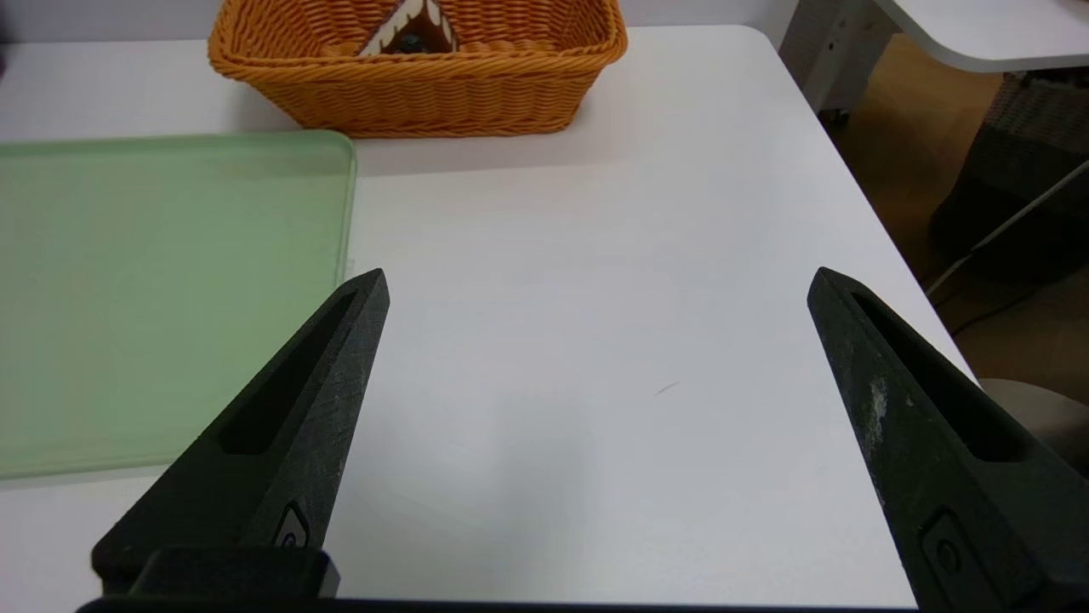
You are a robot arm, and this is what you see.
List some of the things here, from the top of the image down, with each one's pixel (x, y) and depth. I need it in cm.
1. brown wicker basket: [519, 66]; 37.6 cm
2. green tray: [144, 283]; 36.2 cm
3. white table: [601, 372]; 34.0 cm

